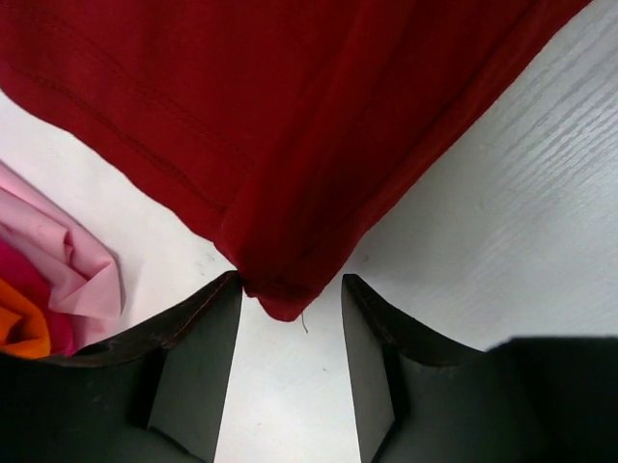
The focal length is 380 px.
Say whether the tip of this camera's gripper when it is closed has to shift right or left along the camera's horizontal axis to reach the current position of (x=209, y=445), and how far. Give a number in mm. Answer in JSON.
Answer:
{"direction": "left", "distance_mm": 21}

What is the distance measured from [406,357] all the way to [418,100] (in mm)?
75

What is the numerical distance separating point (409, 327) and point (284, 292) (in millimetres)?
64

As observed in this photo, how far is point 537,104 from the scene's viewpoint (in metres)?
0.103

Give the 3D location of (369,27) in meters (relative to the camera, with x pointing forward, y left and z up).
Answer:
(0.103, -0.018, 0.058)

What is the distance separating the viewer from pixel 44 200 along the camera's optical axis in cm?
19.9

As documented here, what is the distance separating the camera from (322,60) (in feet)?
0.375

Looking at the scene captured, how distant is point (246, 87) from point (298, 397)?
0.547 feet

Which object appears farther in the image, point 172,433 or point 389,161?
point 389,161

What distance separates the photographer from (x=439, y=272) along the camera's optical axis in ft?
0.460

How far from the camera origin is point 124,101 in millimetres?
145

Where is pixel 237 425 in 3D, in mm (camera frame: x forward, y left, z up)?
(256, 46, -128)

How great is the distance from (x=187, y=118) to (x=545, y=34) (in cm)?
11.4

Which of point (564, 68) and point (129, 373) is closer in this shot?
point (129, 373)

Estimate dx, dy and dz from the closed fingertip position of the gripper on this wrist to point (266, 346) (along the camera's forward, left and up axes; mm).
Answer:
(50, 15, -41)

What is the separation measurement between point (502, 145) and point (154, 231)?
0.506 feet

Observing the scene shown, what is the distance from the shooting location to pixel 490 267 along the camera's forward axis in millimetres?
132

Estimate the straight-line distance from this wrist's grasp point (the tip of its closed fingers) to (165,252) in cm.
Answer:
7.7

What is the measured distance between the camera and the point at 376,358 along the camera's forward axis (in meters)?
0.087

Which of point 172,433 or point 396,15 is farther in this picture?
point 396,15

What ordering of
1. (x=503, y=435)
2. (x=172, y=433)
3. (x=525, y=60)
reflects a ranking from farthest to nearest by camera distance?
(x=525, y=60), (x=172, y=433), (x=503, y=435)

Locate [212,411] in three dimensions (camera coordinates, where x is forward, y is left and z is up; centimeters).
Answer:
(10.7, 2.6, -4.9)

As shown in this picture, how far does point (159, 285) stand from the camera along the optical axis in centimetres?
20.6

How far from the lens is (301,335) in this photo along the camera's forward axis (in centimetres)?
18.5

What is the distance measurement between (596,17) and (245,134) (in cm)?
10.3

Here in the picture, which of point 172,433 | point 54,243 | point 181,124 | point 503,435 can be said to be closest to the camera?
point 503,435

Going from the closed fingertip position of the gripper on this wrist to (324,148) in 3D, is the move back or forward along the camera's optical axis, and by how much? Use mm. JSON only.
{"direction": "back", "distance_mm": 29}
